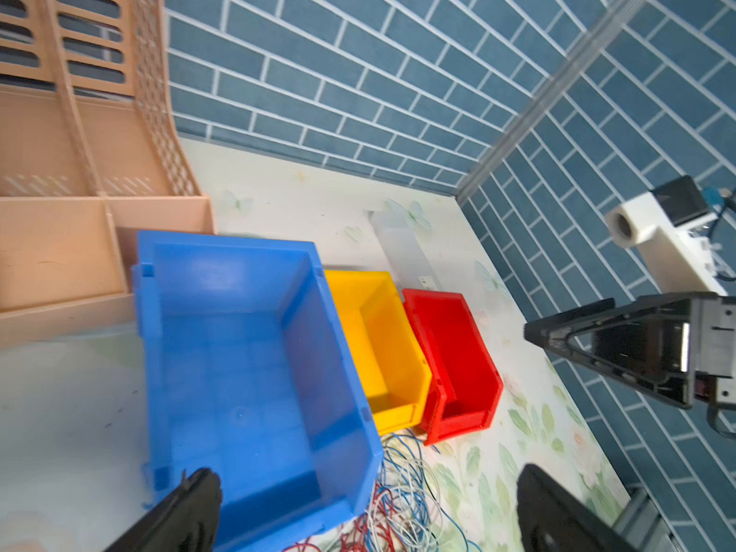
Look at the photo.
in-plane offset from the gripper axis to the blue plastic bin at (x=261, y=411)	Left by 0.108 m, down by 0.156 m
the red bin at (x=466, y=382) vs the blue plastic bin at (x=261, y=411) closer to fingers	The blue plastic bin
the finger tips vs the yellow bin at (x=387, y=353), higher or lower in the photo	Lower
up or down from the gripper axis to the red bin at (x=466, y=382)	Down
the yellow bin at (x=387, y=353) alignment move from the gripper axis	Right by 0.027 m, down by 0.160 m
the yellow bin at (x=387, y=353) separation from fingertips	0.315 m
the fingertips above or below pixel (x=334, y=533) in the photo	Above
